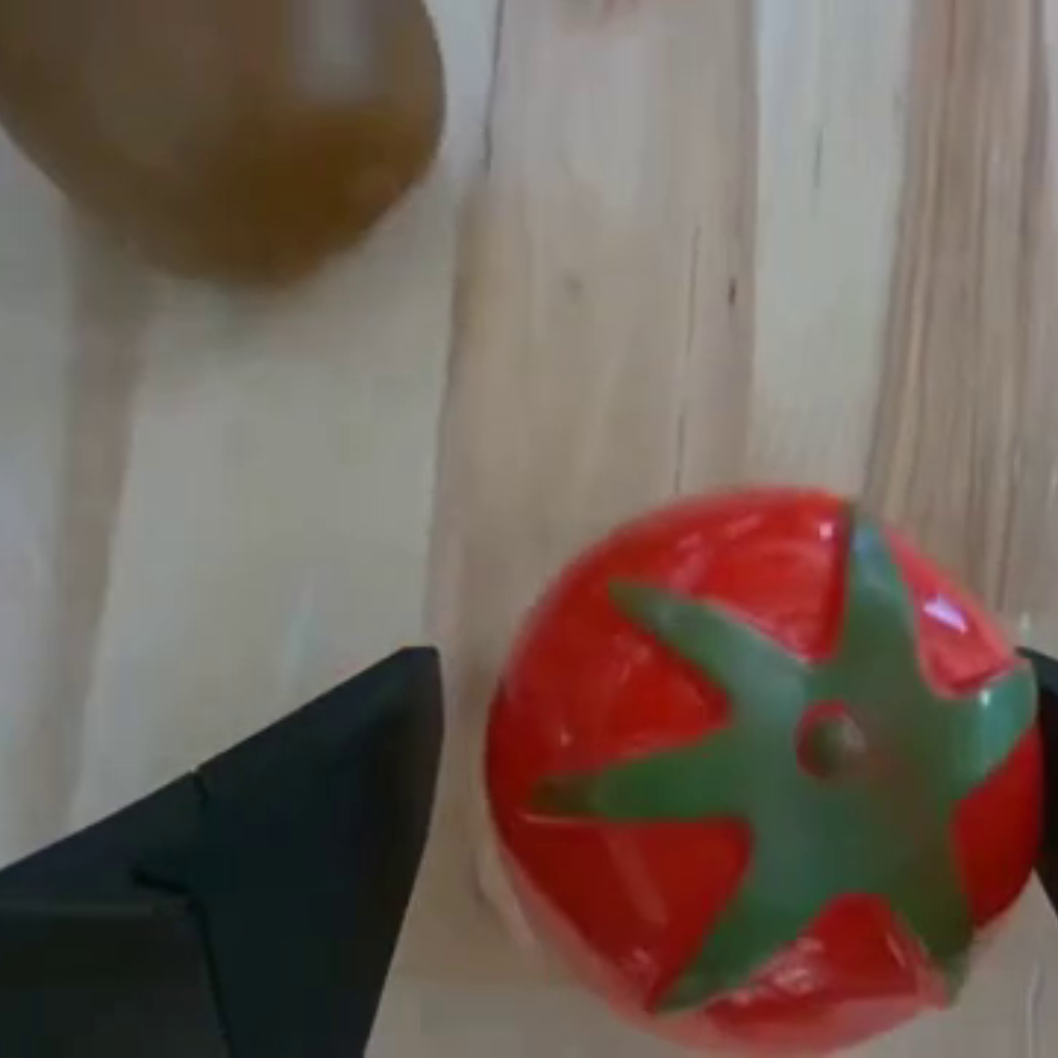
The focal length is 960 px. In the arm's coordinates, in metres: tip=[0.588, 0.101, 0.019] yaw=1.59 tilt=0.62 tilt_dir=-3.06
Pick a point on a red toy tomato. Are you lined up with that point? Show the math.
Red toy tomato: at (759, 768)
Going straight down, the gripper lands at: (744, 688)
Error right in the picture ≈ 0.000 m
Error up in the picture ≈ -0.009 m
Picture right, in the arm's axes = (cos(yaw), sin(yaw)) = (cos(1.59), sin(1.59)) = (-0.019, 1.000)
Picture up, in the arm's axes = (-sin(yaw), cos(yaw)) = (-1.000, -0.019)
Move = error right * picture right + error up * picture up = 0.000 * (-0.019, 1.000) + (-0.009) * (-1.000, -0.019) = (0.009, 0.000) m
Goal = tip + move = (0.588, 0.101) + (0.009, 0.000) = (0.597, 0.101) m
Distance to move = sqrt(0.009^2 + 0.000^2) = 0.009 m
Lined up (within 0.02 m)? 0.009 < 0.02, so yes
